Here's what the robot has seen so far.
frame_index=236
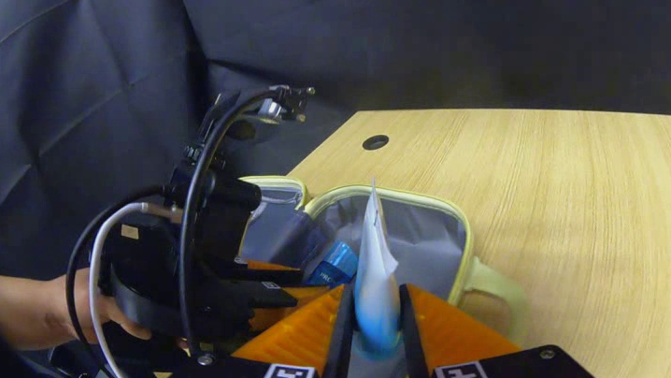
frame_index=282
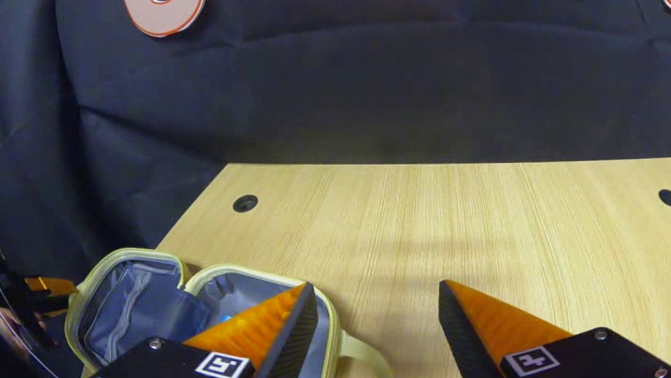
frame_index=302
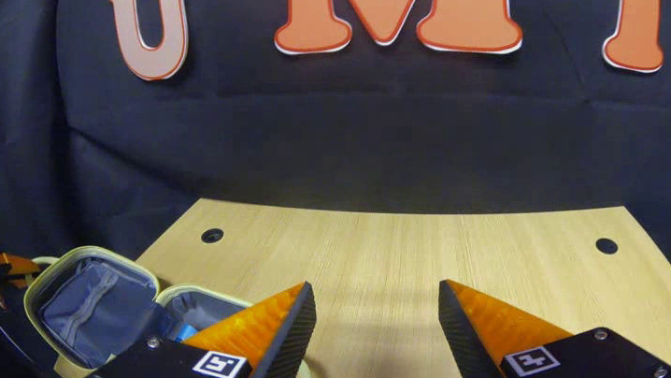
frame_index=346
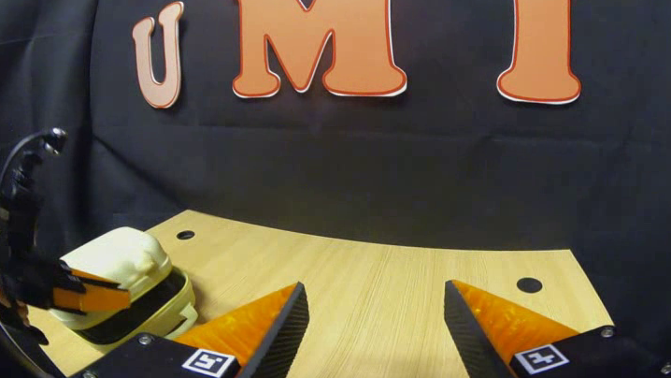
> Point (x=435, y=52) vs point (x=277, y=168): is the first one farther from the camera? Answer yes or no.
no
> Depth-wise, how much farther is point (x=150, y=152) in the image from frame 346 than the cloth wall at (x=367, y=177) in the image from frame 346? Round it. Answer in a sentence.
The additional distance from the camera to point (x=150, y=152) in the image from frame 346, beyond the cloth wall at (x=367, y=177) in the image from frame 346, is 8 inches.
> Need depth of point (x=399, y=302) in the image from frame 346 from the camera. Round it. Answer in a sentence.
Relative to the camera, point (x=399, y=302) in the image from frame 346 sits at a depth of 20 inches.
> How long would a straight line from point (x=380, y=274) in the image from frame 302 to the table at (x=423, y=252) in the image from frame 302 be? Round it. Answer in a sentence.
A string stretched from point (x=380, y=274) in the image from frame 302 to the table at (x=423, y=252) in the image from frame 302 would measure 4 inches.
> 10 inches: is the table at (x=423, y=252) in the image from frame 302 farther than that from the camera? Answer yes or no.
yes
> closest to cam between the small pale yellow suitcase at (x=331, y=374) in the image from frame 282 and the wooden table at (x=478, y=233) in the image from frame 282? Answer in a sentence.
Weighing the small pale yellow suitcase at (x=331, y=374) in the image from frame 282 against the wooden table at (x=478, y=233) in the image from frame 282 for camera distance, the nearer is the small pale yellow suitcase.
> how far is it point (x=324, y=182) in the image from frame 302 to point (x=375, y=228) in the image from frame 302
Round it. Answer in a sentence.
Going straight from point (x=324, y=182) in the image from frame 302 to point (x=375, y=228) in the image from frame 302 covers 6 inches.
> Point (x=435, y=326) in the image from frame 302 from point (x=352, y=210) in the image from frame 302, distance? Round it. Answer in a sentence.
The 3D distance between point (x=435, y=326) in the image from frame 302 and point (x=352, y=210) in the image from frame 302 comes to 13 inches.
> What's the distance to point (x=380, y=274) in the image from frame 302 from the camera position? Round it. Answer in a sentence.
Point (x=380, y=274) in the image from frame 302 sits 20 inches from the camera.
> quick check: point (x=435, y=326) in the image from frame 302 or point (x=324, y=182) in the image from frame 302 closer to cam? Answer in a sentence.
Of point (x=435, y=326) in the image from frame 302 and point (x=324, y=182) in the image from frame 302, the one in front from the camera's view is point (x=435, y=326) in the image from frame 302.
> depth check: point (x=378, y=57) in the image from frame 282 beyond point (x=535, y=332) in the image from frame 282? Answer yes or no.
yes
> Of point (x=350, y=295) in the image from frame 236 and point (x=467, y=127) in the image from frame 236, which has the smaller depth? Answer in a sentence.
Of point (x=350, y=295) in the image from frame 236 and point (x=467, y=127) in the image from frame 236, the one in front from the camera's view is point (x=350, y=295) in the image from frame 236.
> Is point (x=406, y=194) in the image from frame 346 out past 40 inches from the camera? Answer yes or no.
no
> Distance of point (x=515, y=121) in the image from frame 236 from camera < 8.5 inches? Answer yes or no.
no
